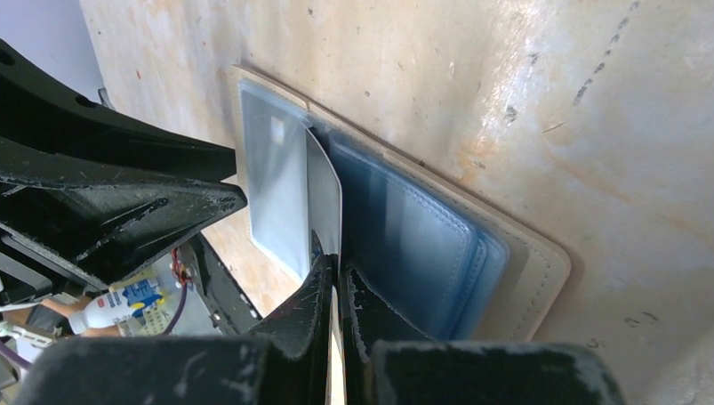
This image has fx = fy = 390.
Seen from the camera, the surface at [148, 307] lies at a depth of 760 mm.
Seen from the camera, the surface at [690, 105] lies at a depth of 62 mm.
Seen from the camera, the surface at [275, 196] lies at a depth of 187 mm.
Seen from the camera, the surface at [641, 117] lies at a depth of 67 mm.
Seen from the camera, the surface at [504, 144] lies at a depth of 89 mm.
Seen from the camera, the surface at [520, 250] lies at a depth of 94 mm.
